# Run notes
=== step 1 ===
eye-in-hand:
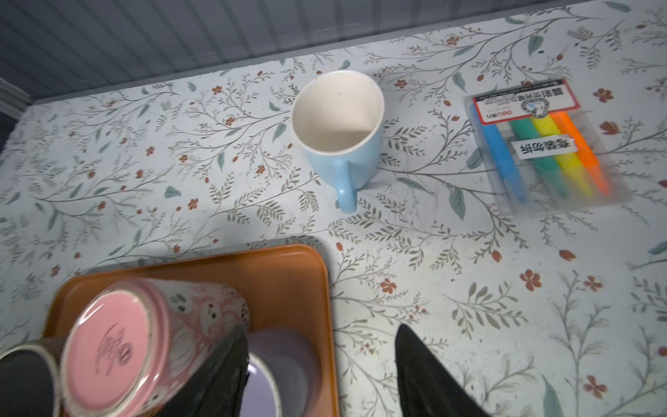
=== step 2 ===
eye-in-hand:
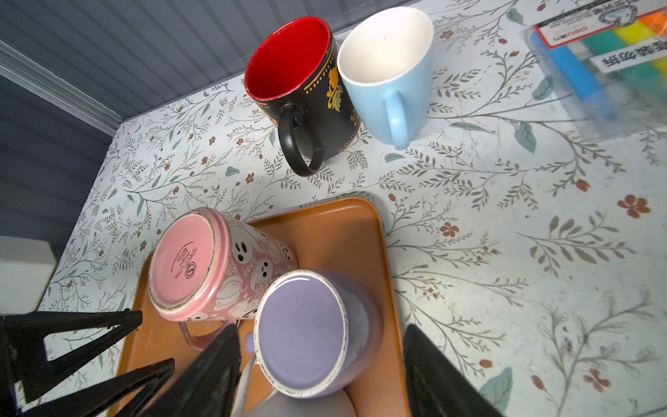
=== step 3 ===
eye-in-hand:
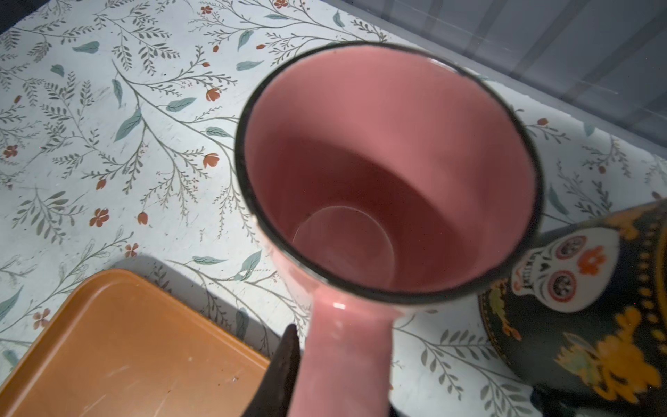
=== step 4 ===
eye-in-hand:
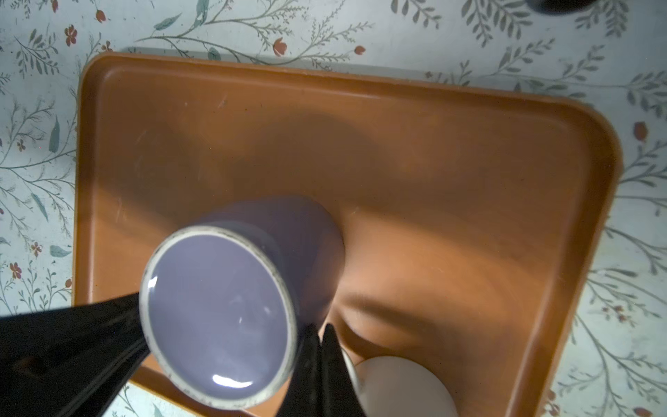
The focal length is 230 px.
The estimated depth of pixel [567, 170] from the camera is 13.3cm.
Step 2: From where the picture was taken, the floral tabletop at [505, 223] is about 20.8cm away.
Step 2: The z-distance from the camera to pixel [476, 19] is 29.6cm.
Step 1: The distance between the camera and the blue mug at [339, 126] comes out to 26.0cm.
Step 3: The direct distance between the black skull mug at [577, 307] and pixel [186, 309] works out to 22.9cm.
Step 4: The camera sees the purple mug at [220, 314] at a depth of 9.6cm.
